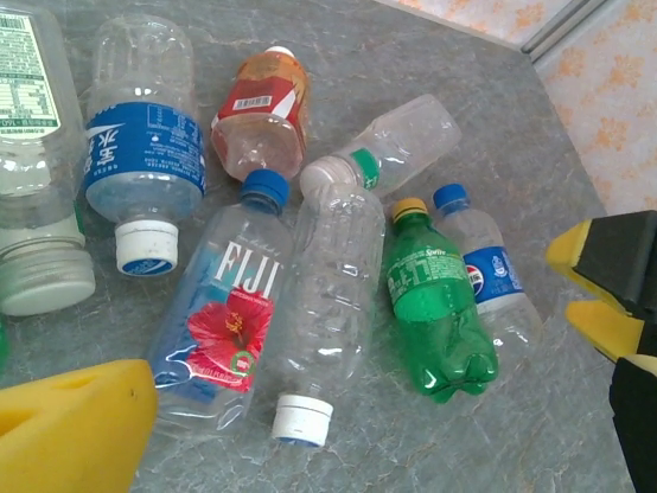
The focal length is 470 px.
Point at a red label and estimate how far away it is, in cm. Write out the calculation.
Location: (261, 109)
Opposite edges: (234, 85), (307, 107)
Size in pixels = √((307 − 234)² + (107 − 85)²) = 76 px
True size ≈ 5.2 cm
Distance = focal length × true size / size in pixels = 470 × 5.2 / 76 = 32.2 cm
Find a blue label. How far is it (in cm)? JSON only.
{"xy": [142, 151], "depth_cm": 24.5}
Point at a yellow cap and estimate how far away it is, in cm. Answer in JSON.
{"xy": [409, 207], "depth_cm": 39.1}
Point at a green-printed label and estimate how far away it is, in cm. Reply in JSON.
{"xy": [29, 101], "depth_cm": 22.6}
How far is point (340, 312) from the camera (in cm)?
27.1
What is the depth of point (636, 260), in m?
0.255
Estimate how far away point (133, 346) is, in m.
0.256
